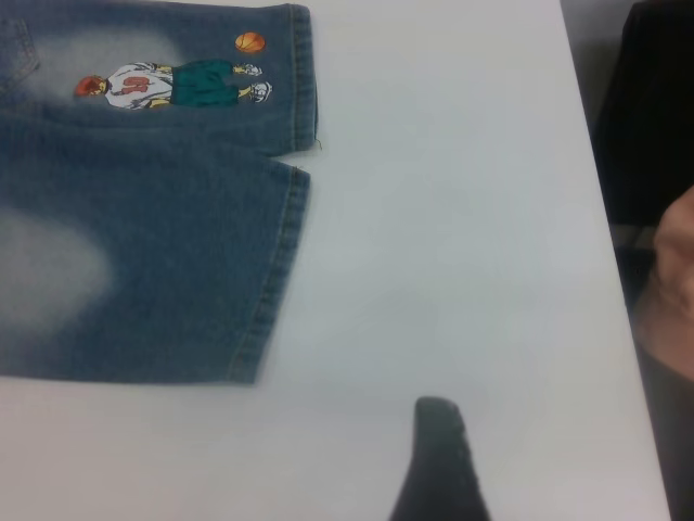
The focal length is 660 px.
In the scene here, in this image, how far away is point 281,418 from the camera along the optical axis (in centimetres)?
42.6

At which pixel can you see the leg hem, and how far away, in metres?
(277, 271), 0.483 metres

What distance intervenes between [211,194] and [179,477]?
0.217m

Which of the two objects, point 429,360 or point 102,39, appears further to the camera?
point 102,39

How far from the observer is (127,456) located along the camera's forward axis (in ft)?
1.349

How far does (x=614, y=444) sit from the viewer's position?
0.423 metres

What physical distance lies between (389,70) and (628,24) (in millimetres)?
278

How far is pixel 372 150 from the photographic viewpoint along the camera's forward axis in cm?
55.5

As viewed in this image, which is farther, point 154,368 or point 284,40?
point 284,40

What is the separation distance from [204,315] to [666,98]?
0.569m

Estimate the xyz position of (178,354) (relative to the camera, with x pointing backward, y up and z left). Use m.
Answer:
(-0.446, -0.059, 0.110)

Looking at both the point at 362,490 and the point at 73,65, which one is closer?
the point at 362,490

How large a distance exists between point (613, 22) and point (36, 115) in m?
0.641

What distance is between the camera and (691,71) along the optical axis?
69.4 centimetres

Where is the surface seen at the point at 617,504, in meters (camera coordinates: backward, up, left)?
(-0.404, -0.144, -0.167)

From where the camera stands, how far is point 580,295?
479mm

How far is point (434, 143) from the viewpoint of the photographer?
56.0cm

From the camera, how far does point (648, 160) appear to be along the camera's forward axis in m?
0.808
